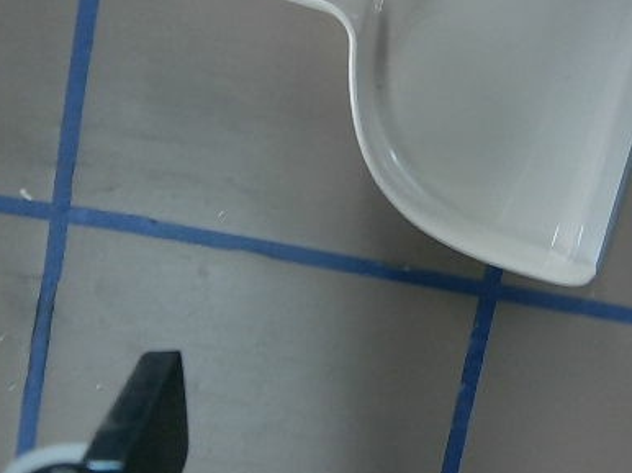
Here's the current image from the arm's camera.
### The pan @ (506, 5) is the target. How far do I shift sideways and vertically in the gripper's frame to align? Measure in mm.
61 mm to the right / 72 mm up.

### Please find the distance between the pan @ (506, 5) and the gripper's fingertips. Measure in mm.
285 mm.

